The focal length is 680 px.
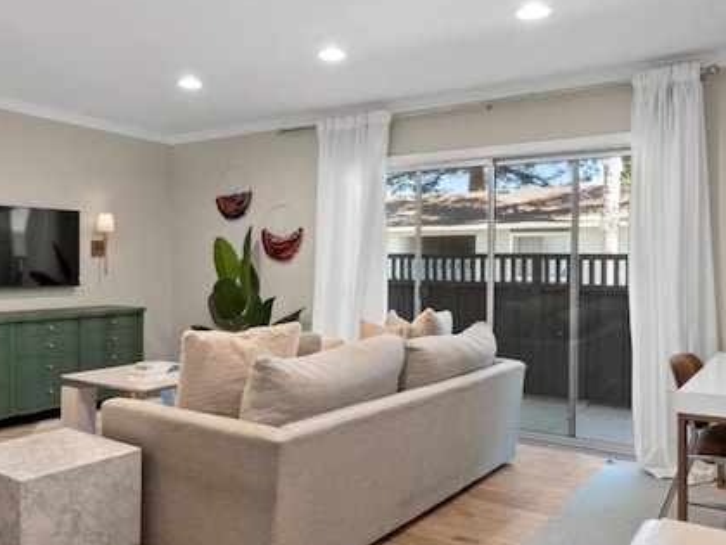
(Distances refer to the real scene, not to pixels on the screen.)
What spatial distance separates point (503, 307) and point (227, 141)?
117 inches

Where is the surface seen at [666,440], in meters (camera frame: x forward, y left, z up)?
(4.21, -1.82, -1.01)

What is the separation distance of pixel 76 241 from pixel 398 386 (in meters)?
3.63

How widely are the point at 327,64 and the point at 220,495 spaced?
9.58ft

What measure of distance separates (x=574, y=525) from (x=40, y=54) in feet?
13.1

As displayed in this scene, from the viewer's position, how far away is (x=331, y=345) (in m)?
3.74

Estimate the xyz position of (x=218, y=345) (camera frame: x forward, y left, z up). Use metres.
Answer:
(2.77, 0.59, -0.30)

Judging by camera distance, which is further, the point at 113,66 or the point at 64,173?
the point at 64,173

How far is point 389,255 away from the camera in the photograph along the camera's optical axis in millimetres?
5528

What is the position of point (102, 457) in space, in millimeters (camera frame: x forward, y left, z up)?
(2468, 960, -682)

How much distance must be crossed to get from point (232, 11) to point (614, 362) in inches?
130

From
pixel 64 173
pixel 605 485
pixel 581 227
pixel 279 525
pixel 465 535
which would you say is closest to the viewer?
pixel 279 525

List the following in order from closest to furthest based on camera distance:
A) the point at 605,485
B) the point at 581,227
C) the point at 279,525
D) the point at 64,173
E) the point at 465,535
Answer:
the point at 279,525 → the point at 465,535 → the point at 605,485 → the point at 581,227 → the point at 64,173

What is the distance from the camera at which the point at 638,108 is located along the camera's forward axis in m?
4.34

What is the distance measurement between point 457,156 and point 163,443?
3.30m

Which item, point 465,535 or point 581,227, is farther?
point 581,227

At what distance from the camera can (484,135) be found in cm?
501

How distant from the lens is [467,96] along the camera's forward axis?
505 centimetres

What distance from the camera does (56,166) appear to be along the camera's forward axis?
558cm

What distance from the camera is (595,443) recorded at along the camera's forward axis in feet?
15.4

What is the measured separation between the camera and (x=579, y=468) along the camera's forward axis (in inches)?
168

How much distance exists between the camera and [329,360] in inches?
113

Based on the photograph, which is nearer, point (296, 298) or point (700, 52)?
point (700, 52)
